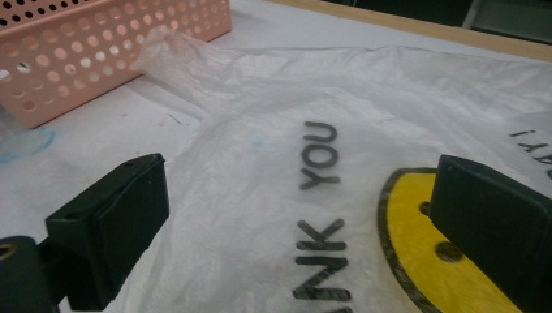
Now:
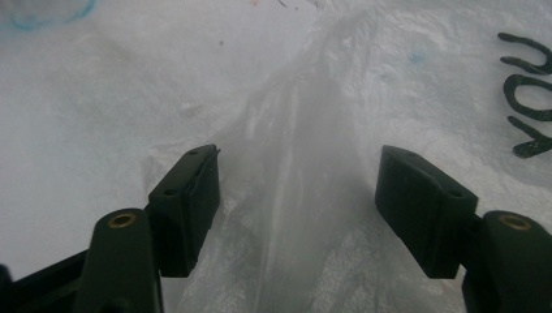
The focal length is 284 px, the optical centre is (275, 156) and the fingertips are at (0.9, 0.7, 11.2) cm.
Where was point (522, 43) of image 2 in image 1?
[317, 126]
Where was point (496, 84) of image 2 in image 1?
[298, 151]
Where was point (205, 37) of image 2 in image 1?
[127, 150]
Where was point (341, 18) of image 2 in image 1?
[211, 125]
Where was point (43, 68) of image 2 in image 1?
[13, 185]
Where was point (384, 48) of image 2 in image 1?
[234, 138]
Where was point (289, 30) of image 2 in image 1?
[180, 137]
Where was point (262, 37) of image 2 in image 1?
[163, 144]
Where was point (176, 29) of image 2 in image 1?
[108, 147]
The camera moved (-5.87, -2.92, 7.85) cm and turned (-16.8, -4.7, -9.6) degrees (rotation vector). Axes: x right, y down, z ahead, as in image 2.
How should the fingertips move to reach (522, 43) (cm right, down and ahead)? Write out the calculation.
In image 1: (317, 126)
Lens distortion: small
Without the rotation = (317, 126) rotated by (16.8, 4.7, 9.6) degrees = (358, 46)
Disparity in x = 358 - 522 = -164 px
Pixels from centre = 358 - 275 = 83 px
Depth = (focal length * move right - pixels from centre * move ahead) / disparity = (284 * (-5.87) - 83 * 7.85) / (-164) = (-1667.08 - 651.55) / (-164) = -2318.63 / (-164) = 14.1 cm
Right of the camera = (x - centre x) * depth / focal length = (522 - 275) * 14.1 / 284 = 12.3 cm
Down from the camera = (y - centre y) * depth / focal length = (43 - 156) * 14.1 / 284 = -5.6 cm
From the fingertips = (right, down, depth) - fingertips = (12.3, -5.6, 14.1) - (0.9, 0.7, 11.2) = (11.4, -6.3, 2.9) cm
Is that point where the fingertips would close? no
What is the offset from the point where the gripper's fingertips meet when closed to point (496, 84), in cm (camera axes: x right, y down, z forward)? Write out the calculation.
In image 1: (298, 151)
Lens distortion: small
Without the rotation = (298, 151) rotated by (16.8, 4.7, 9.6) degrees = (331, 71)
Disparity in x = 331 - 496 = -165 px
Pixels from centre = 331 - 275 = 56 px
Depth = (focal length * move right - pixels from centre * move ahead) / disparity = (284 * (-5.87) - 56 * 7.85) / (-165) = (-1667.08 - 439.6) / (-165) = -2106.68 / (-165) = 12.8 cm
Right of the camera = (x - centre x) * depth / focal length = (496 - 275) * 12.8 / 284 = 10.0 cm
Down from the camera = (y - centre y) * depth / focal length = (84 - 156) * 12.8 / 284 = -3.2 cm
From the fingertips = (right, down, depth) - fingertips = (10.0, -3.2, 12.8) - (0.9, 0.7, 11.2) = (9.1, -3.9, 1.6) cm
Is that point where the fingertips would close? no
